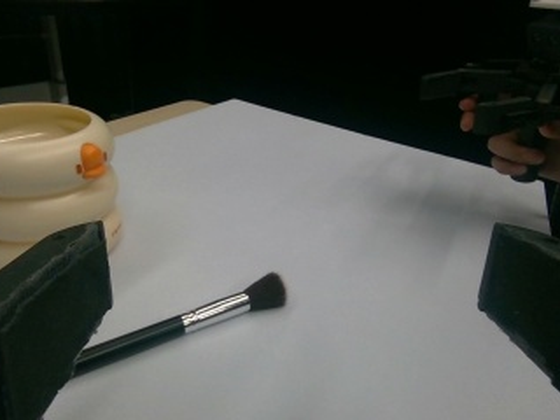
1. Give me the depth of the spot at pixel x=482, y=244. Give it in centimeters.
About 38 cm.
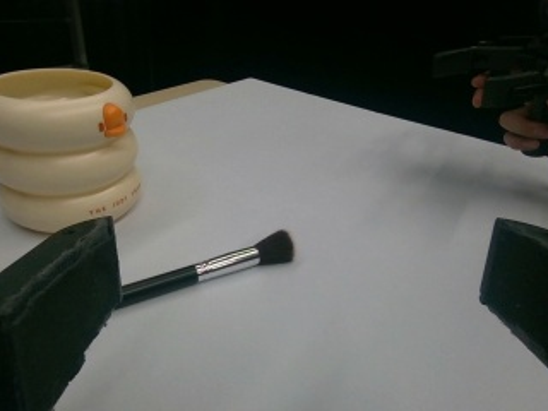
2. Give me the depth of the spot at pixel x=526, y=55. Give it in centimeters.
About 35 cm.
